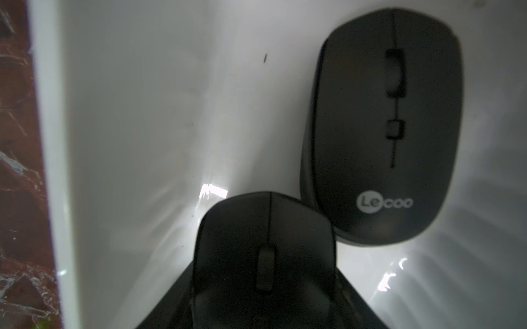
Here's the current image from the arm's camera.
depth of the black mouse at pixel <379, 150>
about 7.1 cm
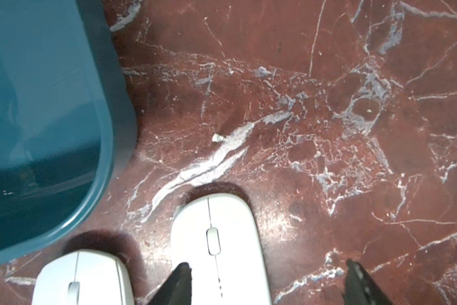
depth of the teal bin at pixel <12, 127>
about 17.9 cm
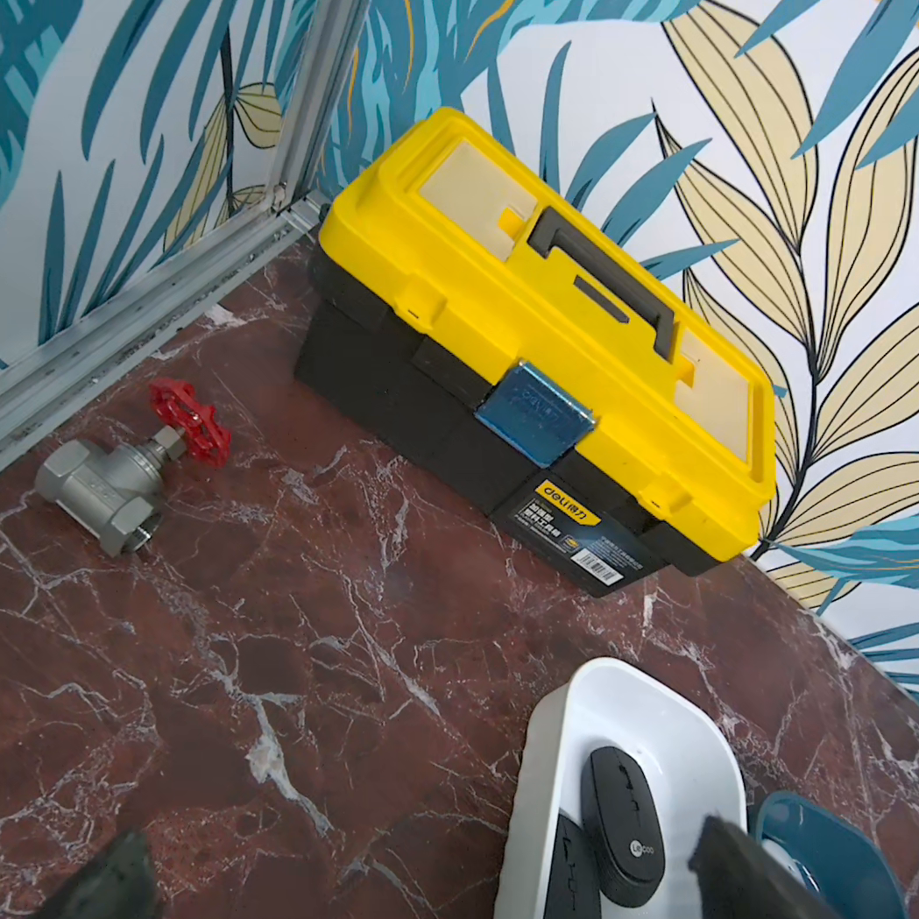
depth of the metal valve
about 34.0 cm
